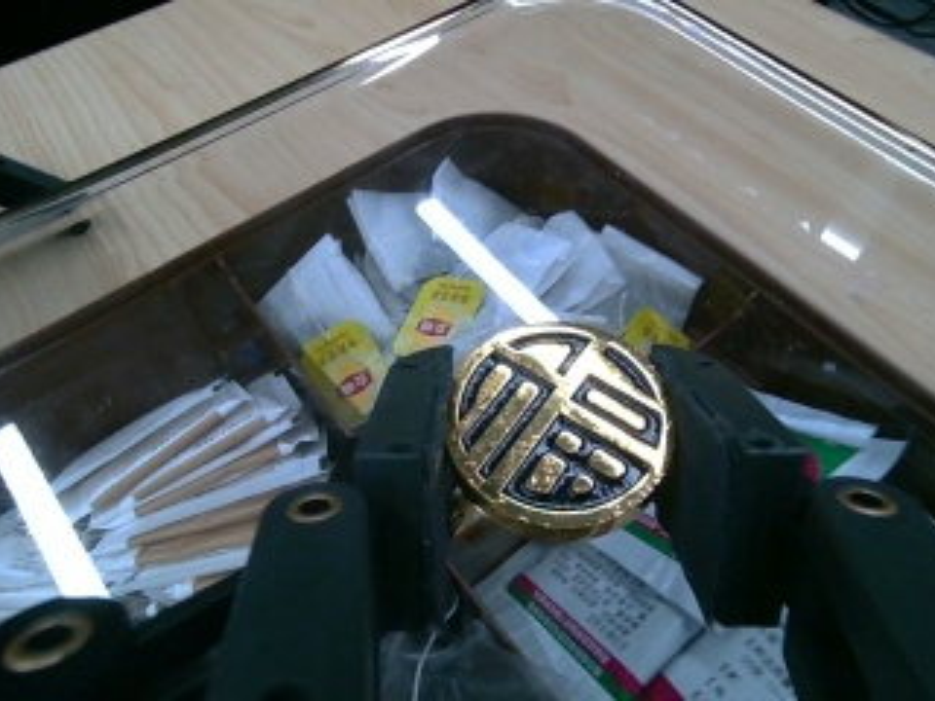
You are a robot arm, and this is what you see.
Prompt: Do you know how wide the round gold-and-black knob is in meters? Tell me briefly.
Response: Something like 0.029 metres.

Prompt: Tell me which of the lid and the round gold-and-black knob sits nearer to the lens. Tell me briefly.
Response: It's the round gold-and-black knob.

